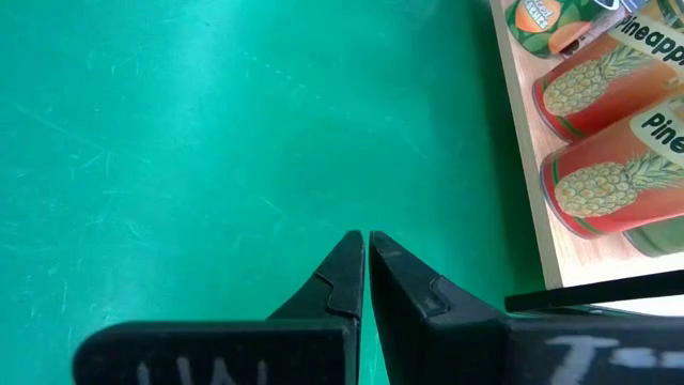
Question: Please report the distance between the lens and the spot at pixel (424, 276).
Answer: 75 mm

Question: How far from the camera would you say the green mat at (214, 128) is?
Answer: 204 mm

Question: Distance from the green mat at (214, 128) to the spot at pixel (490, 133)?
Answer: 230 mm

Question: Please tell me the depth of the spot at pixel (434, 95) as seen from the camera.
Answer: 298 mm

